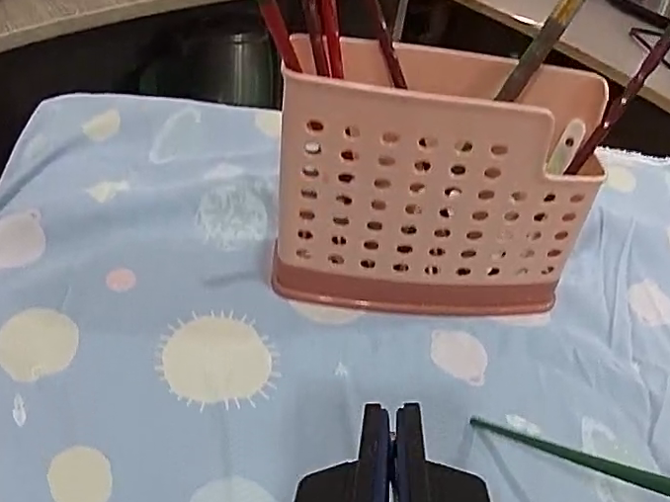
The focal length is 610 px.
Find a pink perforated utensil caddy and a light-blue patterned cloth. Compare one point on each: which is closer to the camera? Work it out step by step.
Pink perforated utensil caddy: at (421, 203), depth: about 32.7 cm
Light-blue patterned cloth: at (103, 394), depth: about 29.1 cm
Compare the depths: 29.1 < 32.7
Closer: light-blue patterned cloth
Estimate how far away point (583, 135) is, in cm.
36.5
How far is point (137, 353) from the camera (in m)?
0.32
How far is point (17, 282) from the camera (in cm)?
33.2
